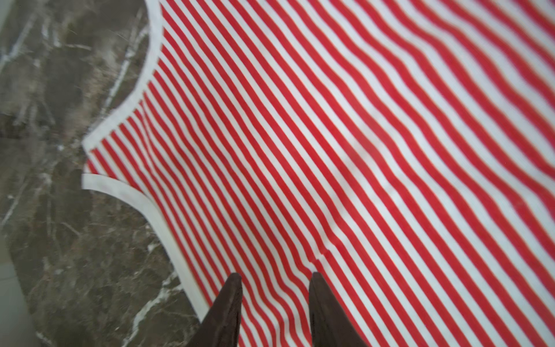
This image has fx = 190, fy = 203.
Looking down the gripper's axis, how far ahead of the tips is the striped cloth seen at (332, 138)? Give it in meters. The striped cloth seen at (332, 138) is 0.060 meters ahead.
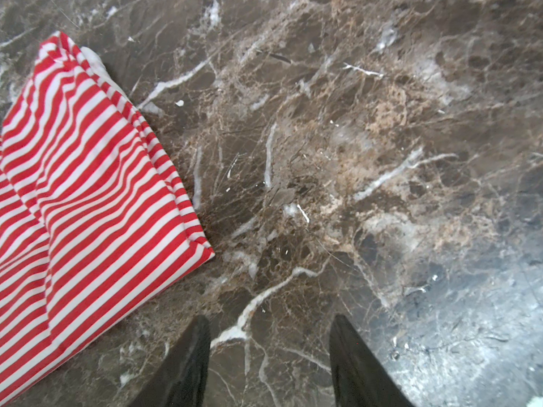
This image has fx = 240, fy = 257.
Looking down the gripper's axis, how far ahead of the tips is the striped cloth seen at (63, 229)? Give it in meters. The striped cloth seen at (63, 229) is 0.068 meters ahead.
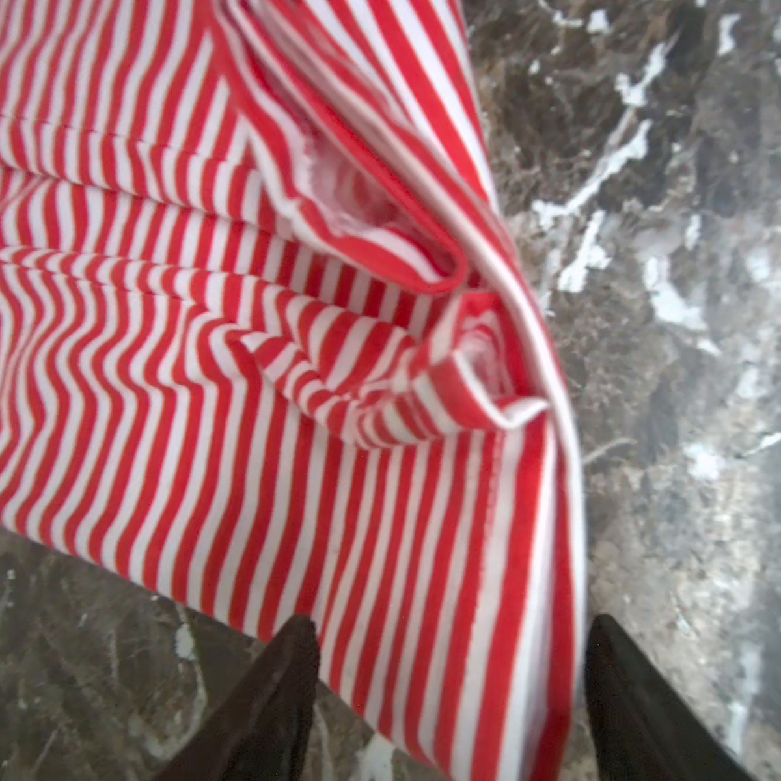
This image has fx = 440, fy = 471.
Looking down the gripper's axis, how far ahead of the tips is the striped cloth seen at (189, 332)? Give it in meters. The striped cloth seen at (189, 332) is 0.056 meters ahead.
